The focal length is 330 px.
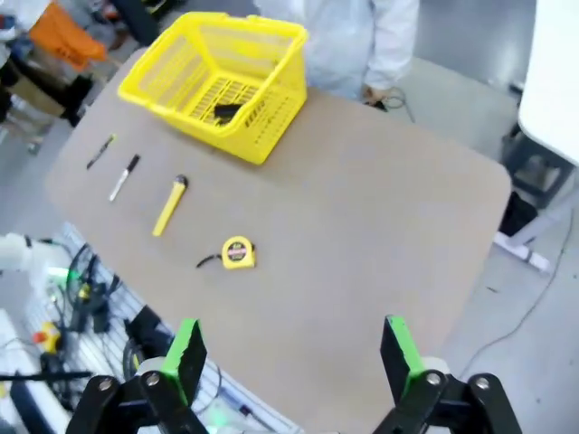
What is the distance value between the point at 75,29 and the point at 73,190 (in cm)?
185.4

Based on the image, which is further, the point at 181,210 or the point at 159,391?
the point at 181,210

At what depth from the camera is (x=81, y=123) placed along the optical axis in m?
0.914

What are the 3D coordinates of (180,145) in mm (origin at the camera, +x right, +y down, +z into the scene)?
(-259, -189, 741)

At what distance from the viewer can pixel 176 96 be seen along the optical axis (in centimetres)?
71.4

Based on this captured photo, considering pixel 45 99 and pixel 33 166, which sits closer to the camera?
pixel 45 99

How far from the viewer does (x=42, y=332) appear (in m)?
0.781

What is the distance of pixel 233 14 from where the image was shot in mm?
2270

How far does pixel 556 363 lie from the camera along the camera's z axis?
1069mm

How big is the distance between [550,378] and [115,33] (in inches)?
166.22

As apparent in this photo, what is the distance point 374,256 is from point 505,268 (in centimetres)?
114.0

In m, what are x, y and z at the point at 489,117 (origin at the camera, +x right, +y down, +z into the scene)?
(1.104, -0.593, 1.518)

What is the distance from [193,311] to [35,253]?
0.610 metres

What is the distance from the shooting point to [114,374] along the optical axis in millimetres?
762

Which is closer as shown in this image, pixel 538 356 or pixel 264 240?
pixel 264 240

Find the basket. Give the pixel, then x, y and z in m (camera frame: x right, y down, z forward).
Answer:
(271, 126), at (-0.033, -0.185, 0.602)

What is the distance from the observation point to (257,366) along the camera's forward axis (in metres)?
0.539

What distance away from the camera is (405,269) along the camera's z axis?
0.528 m
